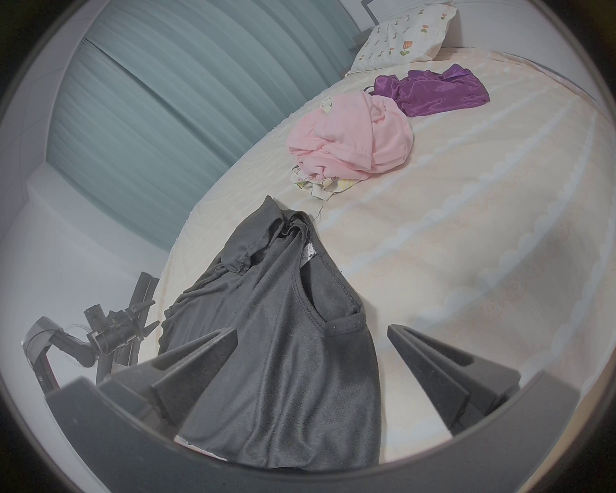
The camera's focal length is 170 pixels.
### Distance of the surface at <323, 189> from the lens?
23.8 cm.

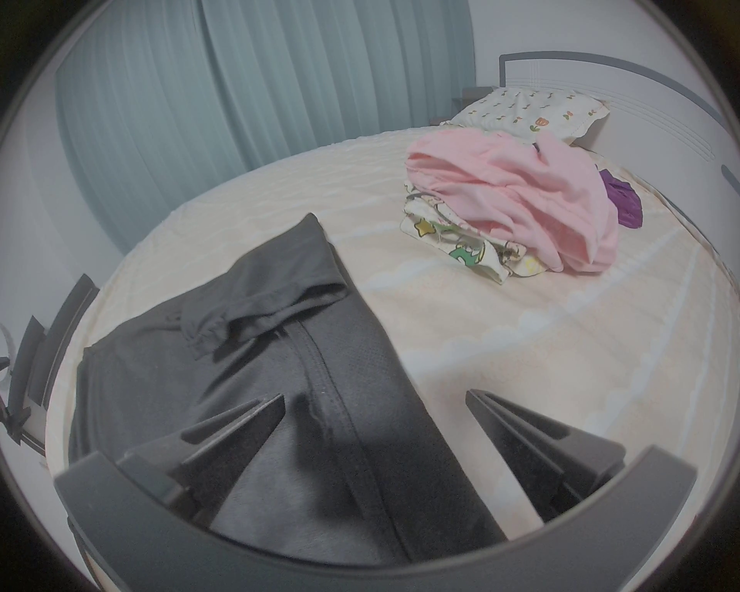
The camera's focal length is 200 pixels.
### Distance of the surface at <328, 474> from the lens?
7.3 cm.

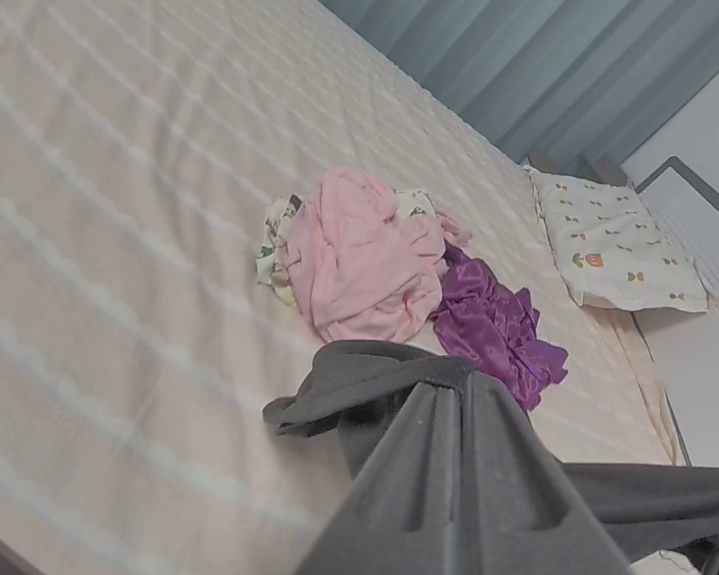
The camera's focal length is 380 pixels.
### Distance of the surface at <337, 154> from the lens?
63.4 cm.

